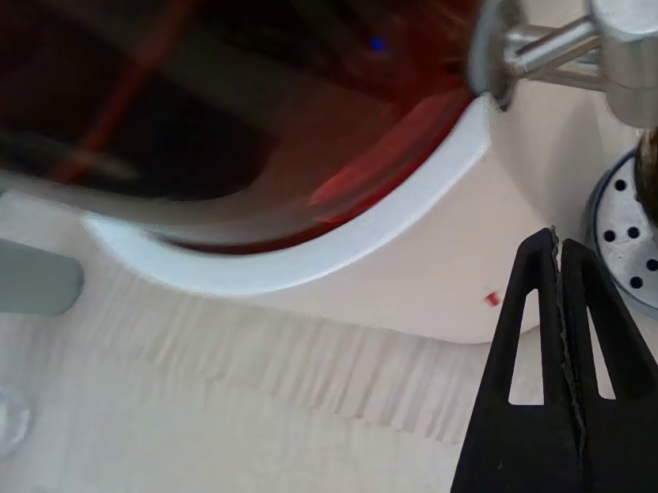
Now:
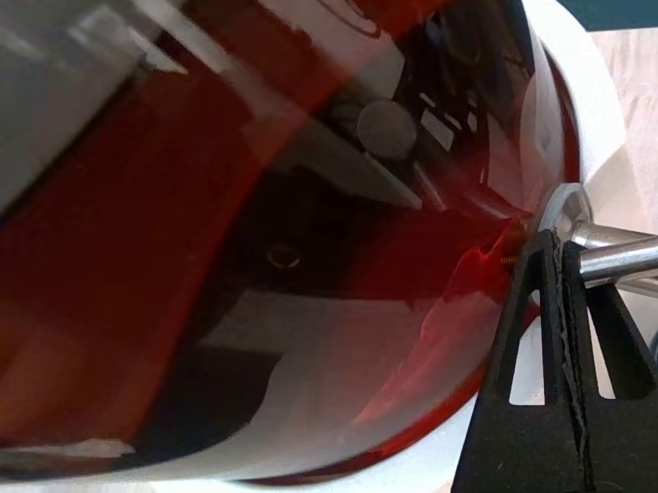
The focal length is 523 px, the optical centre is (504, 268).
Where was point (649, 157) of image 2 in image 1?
hidden
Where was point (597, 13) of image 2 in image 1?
out of view
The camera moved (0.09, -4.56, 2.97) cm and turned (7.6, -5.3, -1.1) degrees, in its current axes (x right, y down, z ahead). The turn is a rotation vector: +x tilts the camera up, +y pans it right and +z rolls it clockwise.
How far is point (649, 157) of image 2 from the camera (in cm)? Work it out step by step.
Same point in image 1: hidden, so can't triangulate
Depth by eye: about 40.4 cm
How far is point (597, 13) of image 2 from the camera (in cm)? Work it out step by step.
Same point in image 1: out of view, so can't triangulate
Depth by eye: about 86.1 cm
